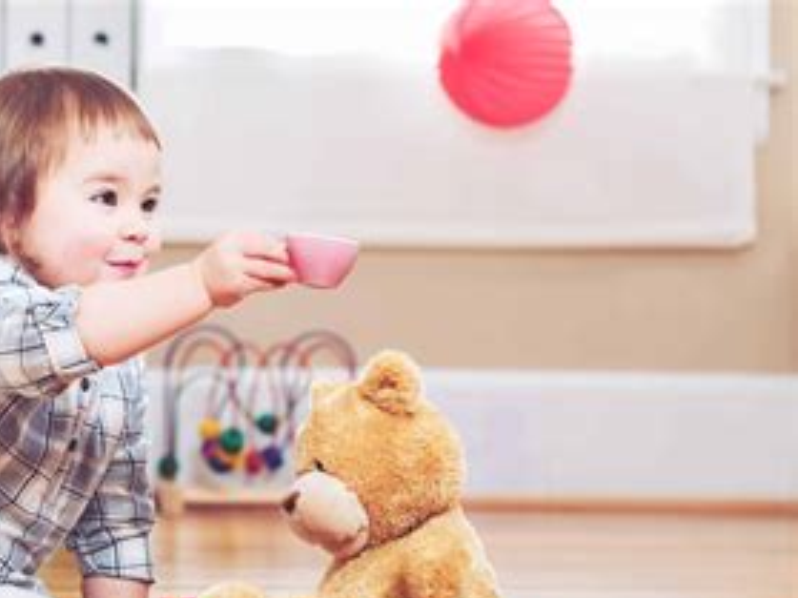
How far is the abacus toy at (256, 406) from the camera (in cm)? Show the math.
Edge pixels: (159, 368), (356, 368)
True size ≈ 26.2 cm
Size in pixels = 356 − 159 = 197 px
Focal length ≈ 3460 px
Distance from the camera = focal length × true size ÷ size in pixels = 3460 × 26.2 ÷ 197 = 460.2 cm
